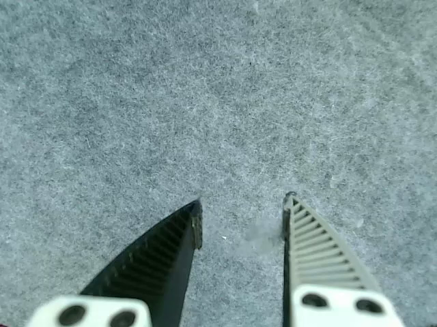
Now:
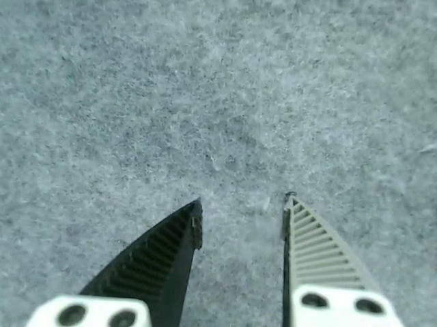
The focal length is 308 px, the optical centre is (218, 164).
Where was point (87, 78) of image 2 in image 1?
[262, 85]
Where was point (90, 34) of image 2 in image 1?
[280, 53]
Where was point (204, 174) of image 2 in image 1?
[319, 186]
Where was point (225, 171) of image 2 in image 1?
[335, 189]
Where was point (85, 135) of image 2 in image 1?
[240, 127]
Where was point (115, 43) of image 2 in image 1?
[296, 68]
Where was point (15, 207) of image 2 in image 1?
[159, 162]
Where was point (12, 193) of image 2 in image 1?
[161, 151]
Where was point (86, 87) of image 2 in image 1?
[258, 92]
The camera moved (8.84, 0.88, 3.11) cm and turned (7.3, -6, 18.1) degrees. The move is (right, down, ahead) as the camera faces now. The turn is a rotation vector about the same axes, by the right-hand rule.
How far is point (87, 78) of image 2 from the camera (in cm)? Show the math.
In image 1: (262, 85)
Lens distortion: small
With the camera's turn undone = (262, 85) rotated by (-7.3, 6, -18.1) degrees = (273, 110)
Shift in x = 273 - 87 = 186 px
Pixels from centre = 273 - 218 = 55 px
Depth = (focal length * move right - pixels from centre * move ahead) / shift = (308 * 8.84 - 55 * 3.11) / 186 = (2722.72 - 171.05) / 186 = 2551.67 / 186 = 13.7 cm
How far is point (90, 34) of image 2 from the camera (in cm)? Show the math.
In image 1: (280, 53)
Lens distortion: small
With the camera's turn undone = (280, 53) rotated by (-7.3, 6, -18.1) degrees = (279, 75)
Shift in x = 279 - 90 = 189 px
Pixels from centre = 279 - 218 = 61 px
Depth = (focal length * move right - pixels from centre * move ahead) / shift = (308 * 8.84 - 61 * 3.11) / 189 = (2722.72 - 189.71) / 189 = 2533.01 / 189 = 13.4 cm
